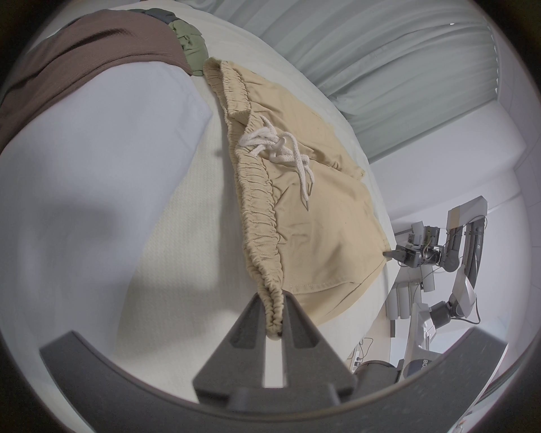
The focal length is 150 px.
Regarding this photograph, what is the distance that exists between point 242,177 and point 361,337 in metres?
0.34

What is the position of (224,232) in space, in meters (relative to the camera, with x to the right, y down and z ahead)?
(-0.035, 0.011, 0.106)

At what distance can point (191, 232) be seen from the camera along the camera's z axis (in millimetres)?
91

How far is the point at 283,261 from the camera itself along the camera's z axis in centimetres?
11.4

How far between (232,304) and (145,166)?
10.3 cm

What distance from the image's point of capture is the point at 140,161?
61mm

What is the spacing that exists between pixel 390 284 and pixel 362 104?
4.942 feet

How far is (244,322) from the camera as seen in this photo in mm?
61

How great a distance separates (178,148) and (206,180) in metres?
0.03

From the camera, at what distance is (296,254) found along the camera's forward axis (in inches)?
5.05

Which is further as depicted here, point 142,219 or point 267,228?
point 267,228

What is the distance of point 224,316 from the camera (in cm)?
8.5

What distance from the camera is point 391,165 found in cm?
158.5

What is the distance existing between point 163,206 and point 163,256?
3.0 cm

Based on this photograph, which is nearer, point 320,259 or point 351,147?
point 320,259

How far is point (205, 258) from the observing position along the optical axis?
0.298 ft

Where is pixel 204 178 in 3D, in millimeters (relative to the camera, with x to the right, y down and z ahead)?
(-54, -32, 111)

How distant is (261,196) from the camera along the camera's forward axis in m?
0.12

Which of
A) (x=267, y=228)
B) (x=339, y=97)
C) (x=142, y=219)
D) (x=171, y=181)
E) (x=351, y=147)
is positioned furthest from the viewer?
(x=339, y=97)

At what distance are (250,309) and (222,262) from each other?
0.132ft

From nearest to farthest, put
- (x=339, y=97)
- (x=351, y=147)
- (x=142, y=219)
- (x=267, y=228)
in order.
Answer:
(x=142, y=219), (x=267, y=228), (x=351, y=147), (x=339, y=97)

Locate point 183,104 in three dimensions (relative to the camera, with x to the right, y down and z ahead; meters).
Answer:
(-0.072, -0.093, 0.091)

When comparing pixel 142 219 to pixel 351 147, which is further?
pixel 351 147
